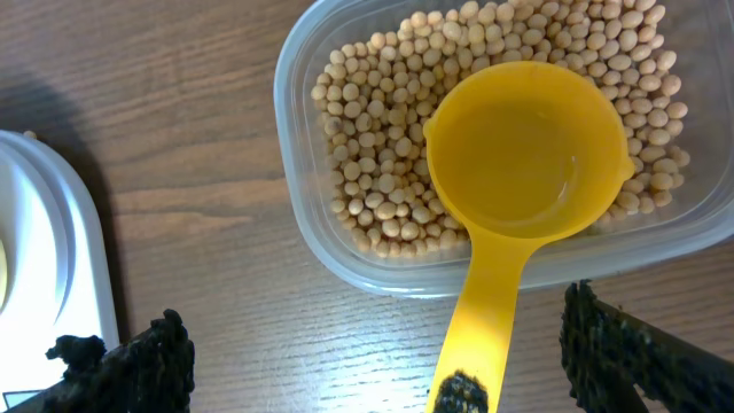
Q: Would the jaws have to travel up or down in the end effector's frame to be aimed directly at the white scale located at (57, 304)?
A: down
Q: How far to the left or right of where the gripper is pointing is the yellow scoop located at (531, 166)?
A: right: 66 millimetres
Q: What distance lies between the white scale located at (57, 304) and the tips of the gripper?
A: 210 millimetres
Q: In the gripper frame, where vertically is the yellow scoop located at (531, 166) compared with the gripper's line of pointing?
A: up: 24 millimetres
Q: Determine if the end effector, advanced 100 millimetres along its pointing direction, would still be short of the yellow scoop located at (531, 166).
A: no
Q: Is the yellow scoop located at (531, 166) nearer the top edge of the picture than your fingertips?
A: yes
